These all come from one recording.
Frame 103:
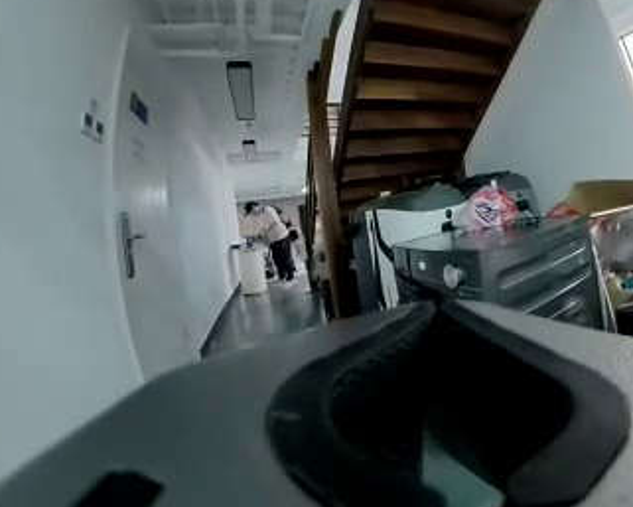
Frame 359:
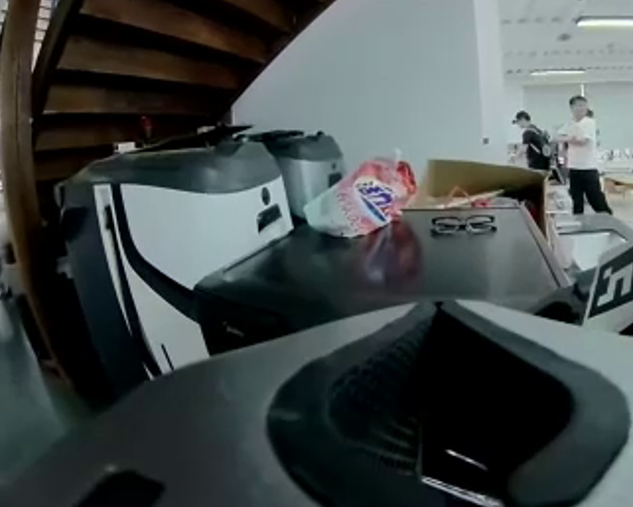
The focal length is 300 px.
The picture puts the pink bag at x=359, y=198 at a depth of 0.7 metres.
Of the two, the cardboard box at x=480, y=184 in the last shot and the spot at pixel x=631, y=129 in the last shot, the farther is the spot at pixel x=631, y=129 in the last shot.
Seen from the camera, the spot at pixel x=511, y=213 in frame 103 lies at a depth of 1.0 metres.
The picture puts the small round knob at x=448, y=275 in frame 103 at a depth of 0.8 metres.
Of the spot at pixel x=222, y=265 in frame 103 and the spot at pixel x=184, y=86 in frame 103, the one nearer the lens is the spot at pixel x=184, y=86 in frame 103.
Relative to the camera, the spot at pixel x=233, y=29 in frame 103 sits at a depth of 1.8 metres.
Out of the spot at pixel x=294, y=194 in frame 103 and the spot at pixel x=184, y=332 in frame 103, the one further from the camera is the spot at pixel x=294, y=194 in frame 103.
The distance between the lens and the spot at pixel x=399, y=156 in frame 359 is 0.7 metres.
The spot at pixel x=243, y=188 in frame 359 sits 0.8 metres from the camera.
